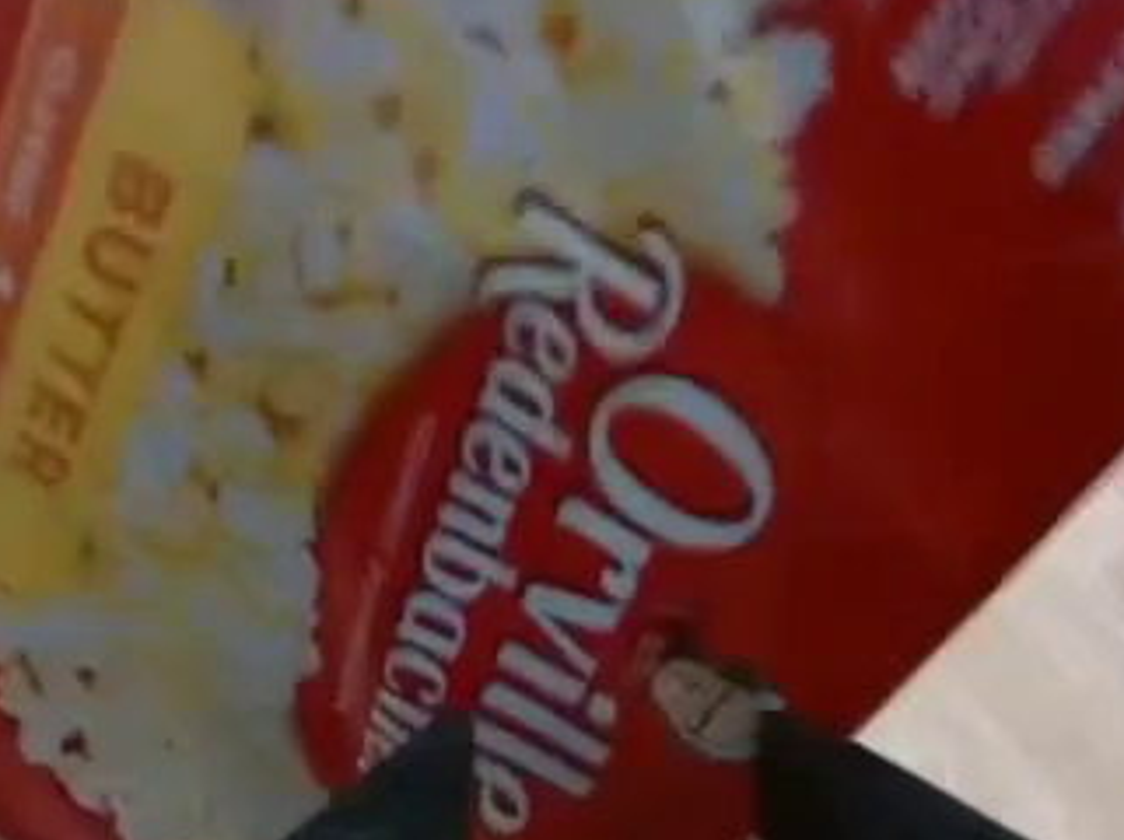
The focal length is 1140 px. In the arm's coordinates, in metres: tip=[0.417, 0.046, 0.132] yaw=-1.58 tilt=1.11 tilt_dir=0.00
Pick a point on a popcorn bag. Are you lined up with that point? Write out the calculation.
Popcorn bag: pixel (547, 299)
Where the gripper would land if lowered vertically: (611, 769)
Offset right in the image ≈ -0.005 m
Offset up in the image ≈ 0.025 m
Image right, in the arm's axes = (cos(yaw), sin(yaw)) = (cos(-1.58), sin(-1.58)) = (-0.009, -1.000)
Image up, in the arm's axes = (-sin(yaw), cos(yaw)) = (1.000, -0.009)
Move = offset right × image right + offset up × image up = -0.005 × (-0.009, -1.000) + 0.025 × (1.000, -0.009) = (0.025, 0.005) m
New position = tip + move = (0.417, 0.046) + (0.025, 0.005) = (0.442, 0.051) m
Distance to move = √(0.025² + 0.005²) = 0.025 m
Lined up (within 0.02 m)? 0.025 ≥ 0.02, so no
